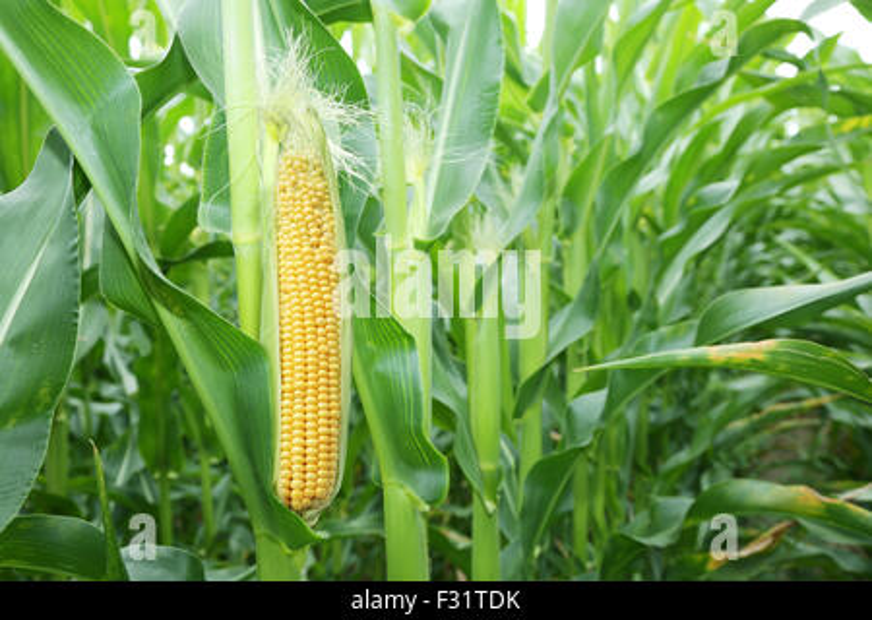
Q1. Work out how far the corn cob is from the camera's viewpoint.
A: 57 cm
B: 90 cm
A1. A: 57 cm

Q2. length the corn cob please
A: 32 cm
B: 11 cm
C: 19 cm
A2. C: 19 cm

